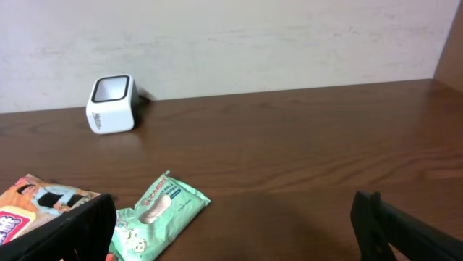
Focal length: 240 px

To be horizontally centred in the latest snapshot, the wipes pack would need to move right.
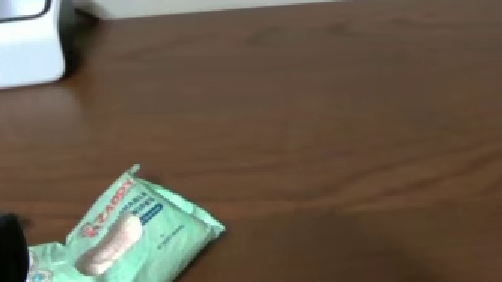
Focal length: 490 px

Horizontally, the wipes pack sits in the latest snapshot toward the left.
